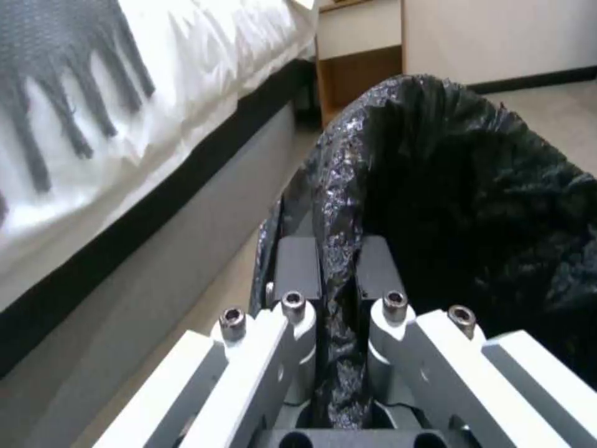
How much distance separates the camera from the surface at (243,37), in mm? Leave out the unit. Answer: 840
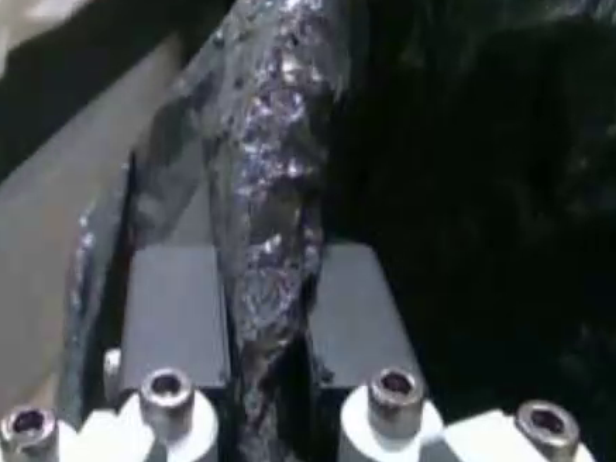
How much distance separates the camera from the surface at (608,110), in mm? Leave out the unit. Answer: 200
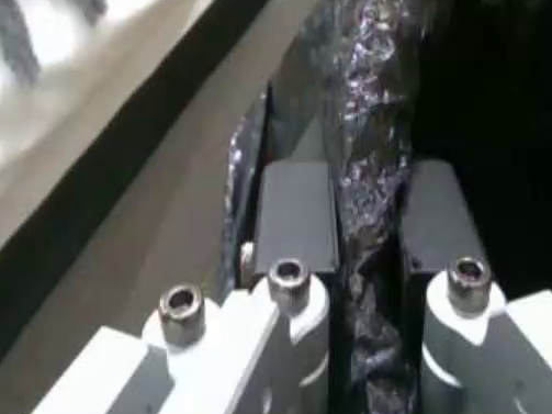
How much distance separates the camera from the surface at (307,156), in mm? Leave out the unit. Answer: 137
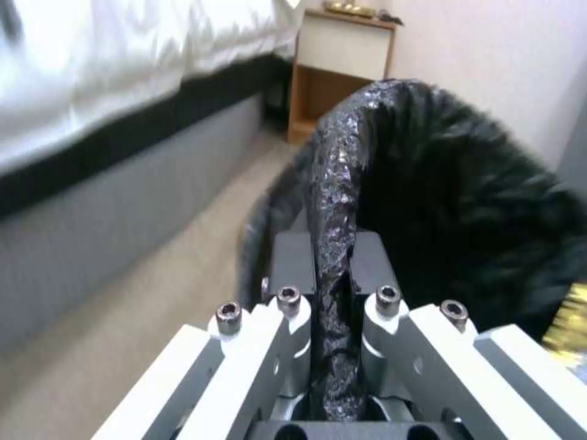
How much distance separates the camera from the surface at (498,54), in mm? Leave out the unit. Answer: 1329
